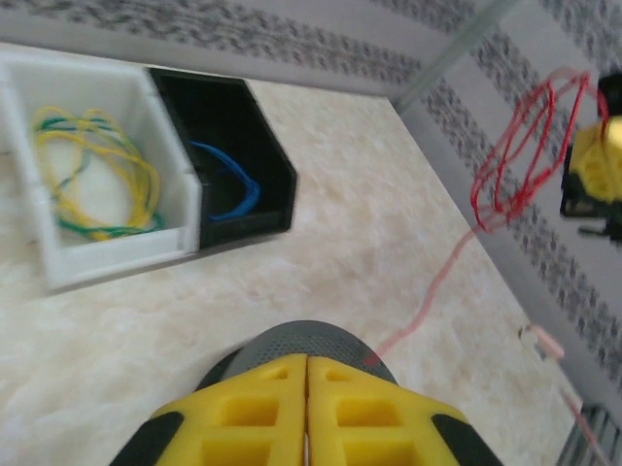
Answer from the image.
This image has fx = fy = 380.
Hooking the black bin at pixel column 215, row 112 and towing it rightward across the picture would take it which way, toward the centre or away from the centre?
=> Toward the centre.
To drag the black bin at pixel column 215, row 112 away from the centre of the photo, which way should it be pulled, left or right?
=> Left.
